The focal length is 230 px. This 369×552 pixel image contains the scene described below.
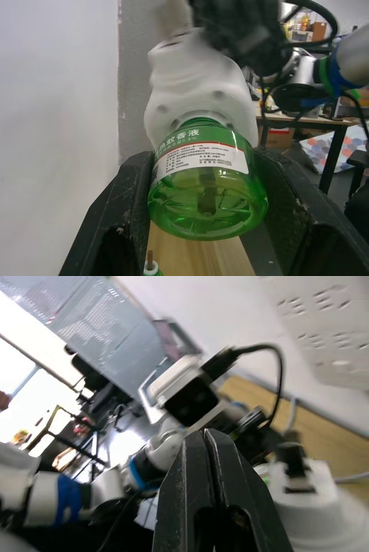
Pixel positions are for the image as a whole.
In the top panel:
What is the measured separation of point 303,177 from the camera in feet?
0.22

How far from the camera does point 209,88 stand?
112 mm

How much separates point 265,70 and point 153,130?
226mm

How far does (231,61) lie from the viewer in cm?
12.5

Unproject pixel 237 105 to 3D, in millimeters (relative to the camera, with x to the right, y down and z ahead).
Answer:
(27, -15, 113)

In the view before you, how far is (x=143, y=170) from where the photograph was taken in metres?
0.08

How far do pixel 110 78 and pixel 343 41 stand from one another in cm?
46.0

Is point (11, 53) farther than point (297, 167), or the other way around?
point (11, 53)

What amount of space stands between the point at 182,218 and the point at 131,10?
56.8 cm

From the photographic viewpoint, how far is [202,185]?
6.9 centimetres

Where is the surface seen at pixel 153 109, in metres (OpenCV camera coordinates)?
(-0.016, -0.014, 0.117)

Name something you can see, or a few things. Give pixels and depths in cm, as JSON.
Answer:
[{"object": "bottle", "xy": [204, 178], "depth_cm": 6.9}, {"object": "heater", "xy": [196, 86], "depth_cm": 11.5}]

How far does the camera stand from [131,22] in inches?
21.21

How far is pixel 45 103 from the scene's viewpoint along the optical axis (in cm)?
27.2

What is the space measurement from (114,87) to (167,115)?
0.50 metres

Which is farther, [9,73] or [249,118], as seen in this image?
[9,73]

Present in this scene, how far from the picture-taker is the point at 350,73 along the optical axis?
25.6 cm

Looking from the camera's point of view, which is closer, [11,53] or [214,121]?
[214,121]
